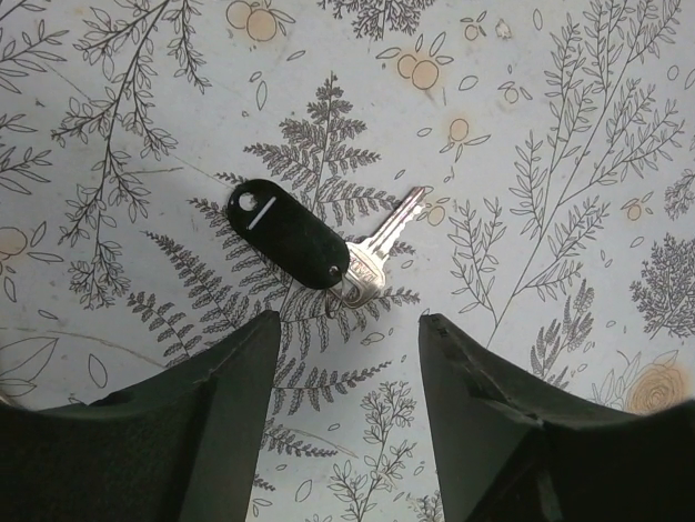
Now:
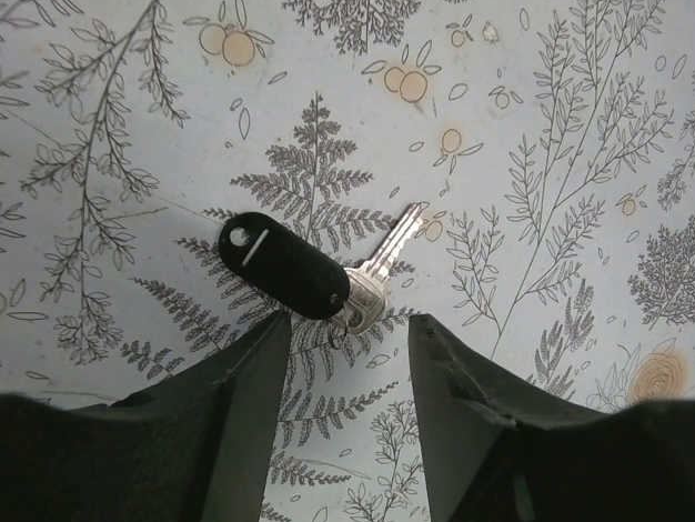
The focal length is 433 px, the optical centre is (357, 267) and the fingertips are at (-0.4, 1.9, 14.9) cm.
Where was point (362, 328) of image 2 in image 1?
[359, 303]
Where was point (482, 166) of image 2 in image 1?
[488, 157]
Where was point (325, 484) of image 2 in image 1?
[312, 457]
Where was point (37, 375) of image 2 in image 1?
[47, 315]
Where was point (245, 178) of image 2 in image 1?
[258, 147]
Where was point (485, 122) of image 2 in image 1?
[493, 115]
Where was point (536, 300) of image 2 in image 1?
[535, 295]
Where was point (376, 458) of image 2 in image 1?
[364, 436]
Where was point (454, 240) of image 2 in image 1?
[456, 227]
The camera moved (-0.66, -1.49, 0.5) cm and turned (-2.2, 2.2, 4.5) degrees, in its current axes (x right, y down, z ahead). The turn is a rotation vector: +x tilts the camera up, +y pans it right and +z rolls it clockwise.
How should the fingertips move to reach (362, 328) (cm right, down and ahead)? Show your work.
In image 1: (359, 303)
Lens distortion: small
With the camera's turn undone = (359, 303) rotated by (2.2, -2.2, -4.5) degrees = (345, 287)
Shift in y = 287 - 328 = -41 px
Pixels from centre = 287 - 267 = 20 px
Depth = (focal length · move down - pixels from centre · move ahead) / shift = (433 · (-1.49) - 20 · 0.5) / (-41) = (-645.17 - 10) / (-41) = -655.17 / (-41) = 16.0 cm
Right of the camera = (x - centre x) · depth / focal length = (362 - 357) · 16.0 / 433 = 0.2 cm
Down from the camera = (y - centre y) · depth / focal length = (328 - 267) · 16.0 / 433 = 2.3 cm
Offset = (right, down, depth) - fingertips = (0.2, 2.3, 16.0) - (-0.4, 1.9, 14.9) = (0.6, 0.4, 1.1) cm
Is that point where the fingertips would close? maybe
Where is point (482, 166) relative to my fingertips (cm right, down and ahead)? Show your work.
In image 1: (488, 157)
Lens distortion: small
With the camera's turn undone = (488, 157) rotated by (2.2, -2.2, -4.5) degrees = (462, 131)
Shift in y = 131 - 166 = -35 px
Pixels from centre = 131 - 267 = -136 px
Depth = (focal length · move down - pixels from centre · move ahead) / shift = (433 · (-1.49) - (-136) · 0.5) / (-35) = (-645.17 - (-68)) / (-35) = -577.17 / (-35) = 16.5 cm
Right of the camera = (x - centre x) · depth / focal length = (482 - 357) · 16.5 / 433 = 4.8 cm
Down from the camera = (y - centre y) · depth / focal length = (166 - 267) · 16.5 / 433 = -3.8 cm
Offset = (right, down, depth) - fingertips = (4.8, -3.8, 16.5) - (-0.4, 1.9, 14.9) = (5.2, -5.7, 1.6) cm
Is that point where the fingertips would close? no
